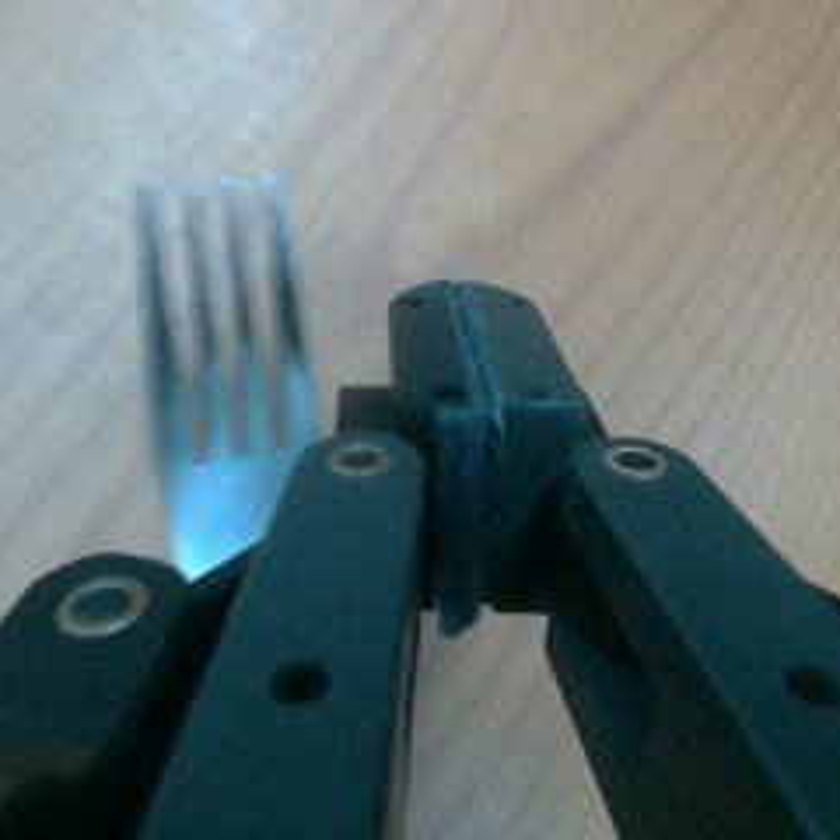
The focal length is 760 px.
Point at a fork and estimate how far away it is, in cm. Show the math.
Pixel: (229, 376)
Edges: (153, 385), (306, 365)
Apparent size = √((306 − 153)² + (385 − 365)²) = 154 px
Actual size ≈ 2.4 cm
Depth = focal length × actual size ÷ apparent size = 760 × 2.4 ÷ 154 = 11.8 cm
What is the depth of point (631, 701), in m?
0.072
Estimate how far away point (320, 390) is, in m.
0.123
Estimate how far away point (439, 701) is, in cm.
12.1
